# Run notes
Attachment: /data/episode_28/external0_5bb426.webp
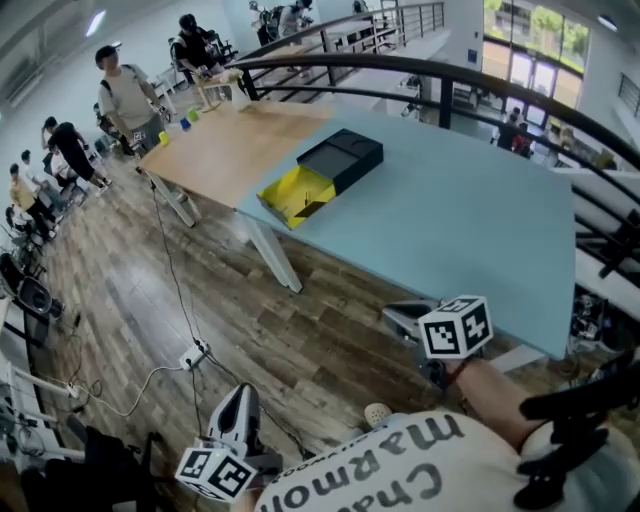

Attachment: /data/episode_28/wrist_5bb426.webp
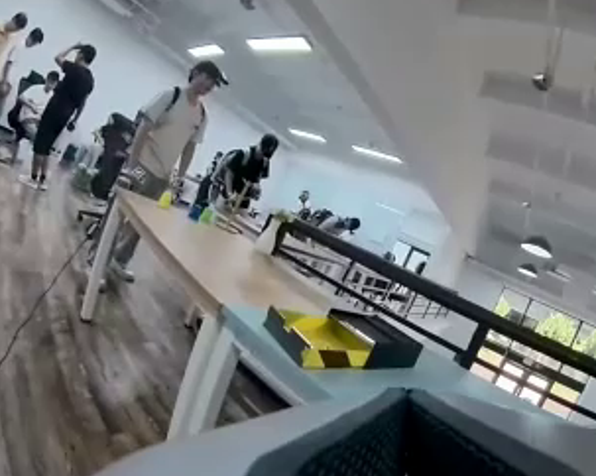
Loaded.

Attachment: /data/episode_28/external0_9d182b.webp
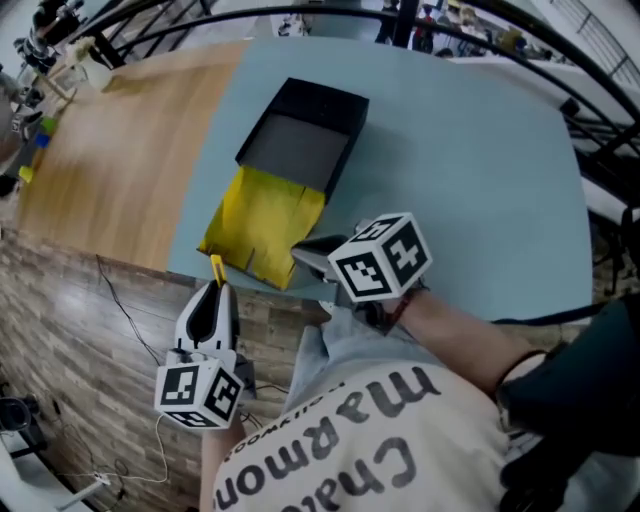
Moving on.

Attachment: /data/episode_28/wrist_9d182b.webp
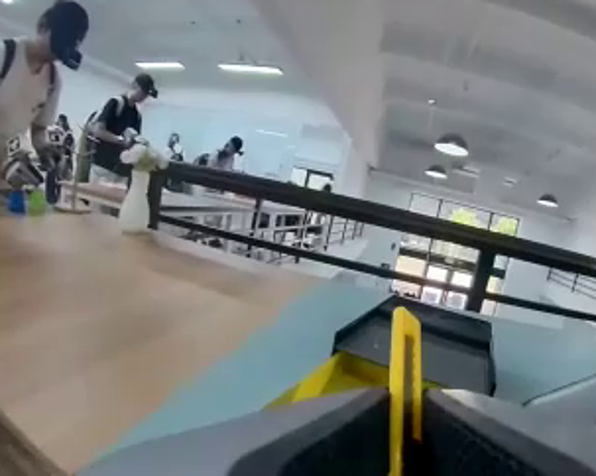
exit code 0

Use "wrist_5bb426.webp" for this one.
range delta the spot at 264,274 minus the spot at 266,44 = -2.3 m
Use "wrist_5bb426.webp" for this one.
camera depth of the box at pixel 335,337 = 0.8 m
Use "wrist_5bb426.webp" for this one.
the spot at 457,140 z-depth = 3.5 m
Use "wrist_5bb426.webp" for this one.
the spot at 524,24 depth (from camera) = 1.8 m
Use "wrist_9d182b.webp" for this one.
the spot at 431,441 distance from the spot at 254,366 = 0.3 m
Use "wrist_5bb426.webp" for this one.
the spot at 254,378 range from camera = 1.8 m
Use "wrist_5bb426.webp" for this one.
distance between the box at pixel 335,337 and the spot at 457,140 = 3.7 m
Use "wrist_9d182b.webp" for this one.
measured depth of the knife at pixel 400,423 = 0.1 m
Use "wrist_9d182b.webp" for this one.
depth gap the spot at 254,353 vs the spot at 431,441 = 0.3 m
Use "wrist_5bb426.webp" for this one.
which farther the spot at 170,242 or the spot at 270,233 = the spot at 270,233
